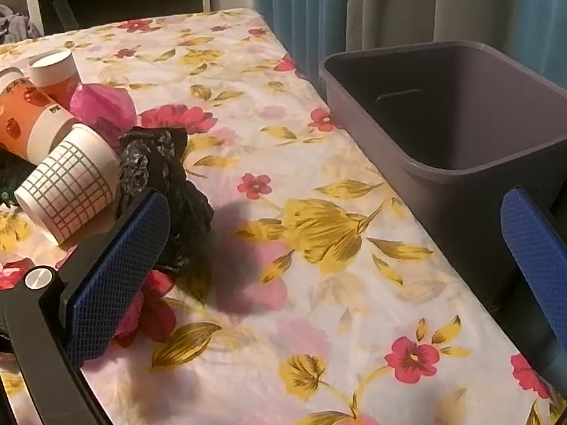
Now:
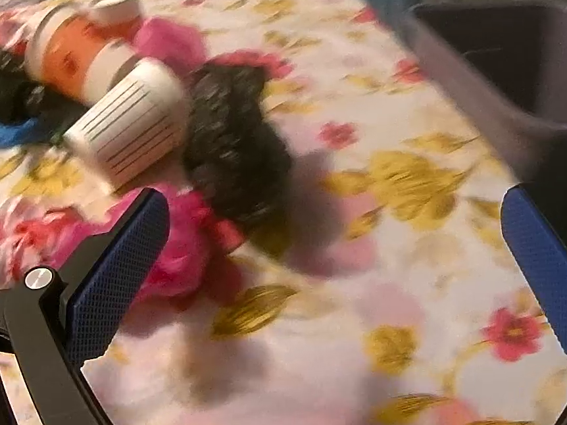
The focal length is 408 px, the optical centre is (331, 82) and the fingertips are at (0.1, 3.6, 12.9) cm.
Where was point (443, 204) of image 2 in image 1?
[348, 247]
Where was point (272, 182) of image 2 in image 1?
[194, 234]
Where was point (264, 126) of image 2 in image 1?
[186, 183]
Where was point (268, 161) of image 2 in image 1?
[189, 216]
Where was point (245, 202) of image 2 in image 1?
[171, 252]
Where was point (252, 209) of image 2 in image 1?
[176, 260]
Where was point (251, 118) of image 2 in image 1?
[171, 179]
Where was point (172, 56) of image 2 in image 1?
[104, 120]
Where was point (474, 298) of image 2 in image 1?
[375, 330]
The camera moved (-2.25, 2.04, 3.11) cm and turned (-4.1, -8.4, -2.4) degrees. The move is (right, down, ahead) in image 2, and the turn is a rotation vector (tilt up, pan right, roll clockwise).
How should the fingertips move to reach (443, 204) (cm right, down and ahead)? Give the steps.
In image 1: (348, 247)
Lens distortion: too large to triangulate
Depth by eye ~ 23.7 cm
Right of the camera ~ 6.9 cm
Down from the camera ~ 7.6 cm
Offset = (right, down, depth) - fingertips = (6.9, 7.6, 23.7) - (0.1, 3.6, 12.9) = (6.8, 4.0, 10.8) cm
Would the fingertips close on that exact spot? no
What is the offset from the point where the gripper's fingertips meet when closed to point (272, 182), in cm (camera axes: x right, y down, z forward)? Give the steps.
In image 1: (194, 234)
Lens distortion: too large to triangulate
Depth by eye ~ 19.9 cm
Right of the camera ~ -3.0 cm
Down from the camera ~ 5.1 cm
Offset = (right, down, depth) - fingertips = (-3.0, 5.1, 19.9) - (0.1, 3.6, 12.9) = (-3.1, 1.5, 7.0) cm
Would the fingertips close on that exact spot? no
